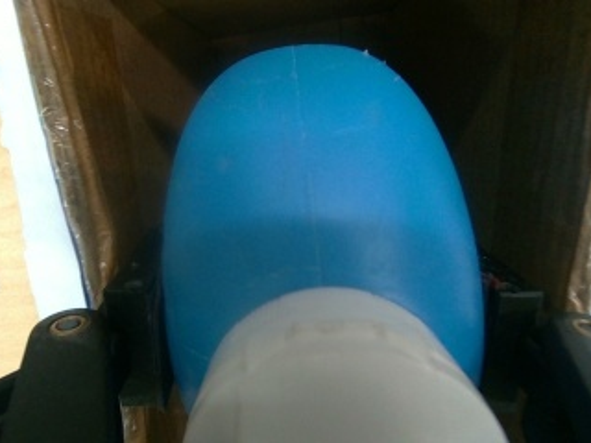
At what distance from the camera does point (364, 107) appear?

approx. 7.4 cm

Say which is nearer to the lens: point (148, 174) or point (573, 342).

point (573, 342)

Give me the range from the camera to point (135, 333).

approx. 6.9 cm

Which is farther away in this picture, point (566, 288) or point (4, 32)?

point (4, 32)

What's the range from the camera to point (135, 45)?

approx. 11.1 cm

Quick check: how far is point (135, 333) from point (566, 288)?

approx. 7.9 cm

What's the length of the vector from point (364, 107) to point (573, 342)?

approx. 5.1 cm

